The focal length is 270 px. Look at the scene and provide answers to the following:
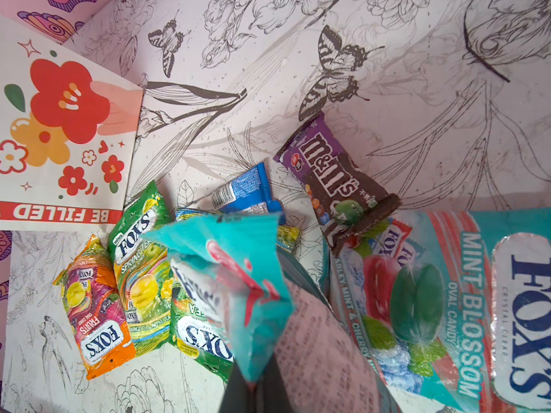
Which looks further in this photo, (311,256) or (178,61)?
(178,61)

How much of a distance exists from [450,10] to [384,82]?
2.64 inches

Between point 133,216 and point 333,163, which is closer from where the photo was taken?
point 333,163

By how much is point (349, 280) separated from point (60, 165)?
343 mm

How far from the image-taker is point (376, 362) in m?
0.204

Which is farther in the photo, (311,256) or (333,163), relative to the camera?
(311,256)

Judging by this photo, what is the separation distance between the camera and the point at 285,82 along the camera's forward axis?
0.289 metres

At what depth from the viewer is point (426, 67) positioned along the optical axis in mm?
231

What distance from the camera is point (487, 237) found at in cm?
18.3

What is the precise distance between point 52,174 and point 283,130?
276 mm

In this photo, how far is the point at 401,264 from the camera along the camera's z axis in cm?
19.7

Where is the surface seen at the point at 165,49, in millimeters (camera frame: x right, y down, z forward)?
(-165, -218, 383)

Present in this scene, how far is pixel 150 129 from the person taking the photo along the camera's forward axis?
0.383 metres

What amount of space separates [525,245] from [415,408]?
0.134m

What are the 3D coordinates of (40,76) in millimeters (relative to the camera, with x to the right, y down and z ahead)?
(-261, -135, 274)

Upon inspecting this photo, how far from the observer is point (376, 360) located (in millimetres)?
204

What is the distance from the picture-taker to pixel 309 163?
0.758 ft

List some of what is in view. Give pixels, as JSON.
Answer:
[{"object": "glossy teal candy packet", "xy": [229, 297]}]
